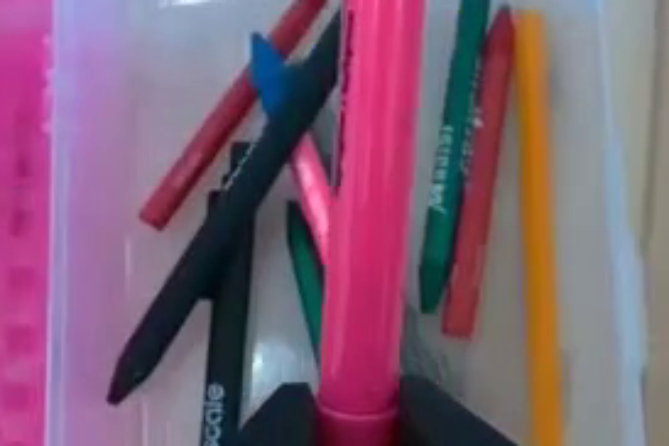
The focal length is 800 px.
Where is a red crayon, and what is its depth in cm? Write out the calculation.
Position in the image: (459, 319)
Edges: (457, 336), (507, 9)
Span in the image = √((507 - 457)² + (336 - 9)²) = 331 px
Physical span ≈ 8.6 cm
Depth = focal length × physical span / span in the image = 800 × 8.6 / 331 = 20.8 cm
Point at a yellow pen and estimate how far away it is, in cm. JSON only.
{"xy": [545, 376], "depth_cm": 19.7}
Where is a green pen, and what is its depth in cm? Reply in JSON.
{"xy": [442, 216], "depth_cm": 20.3}
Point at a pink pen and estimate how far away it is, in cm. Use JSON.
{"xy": [366, 33], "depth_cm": 8.7}
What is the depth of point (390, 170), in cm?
8.9
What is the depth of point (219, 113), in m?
0.216
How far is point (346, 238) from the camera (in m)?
0.091
